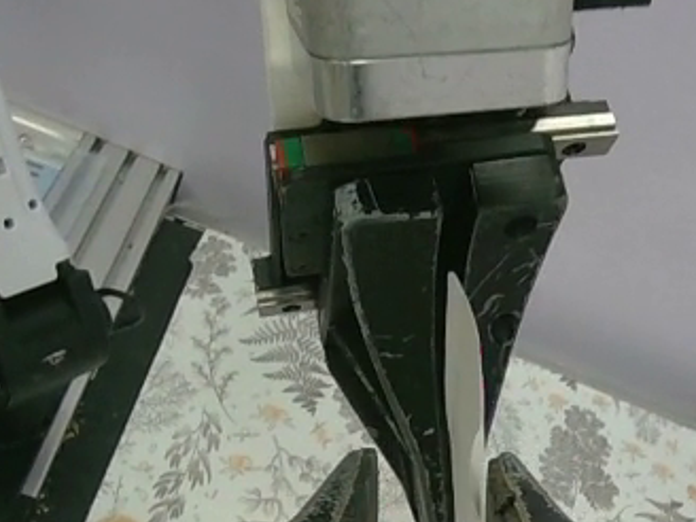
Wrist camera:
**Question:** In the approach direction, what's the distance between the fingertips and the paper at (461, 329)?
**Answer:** ~0.054 metres

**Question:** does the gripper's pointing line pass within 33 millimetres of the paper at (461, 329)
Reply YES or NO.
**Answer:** YES

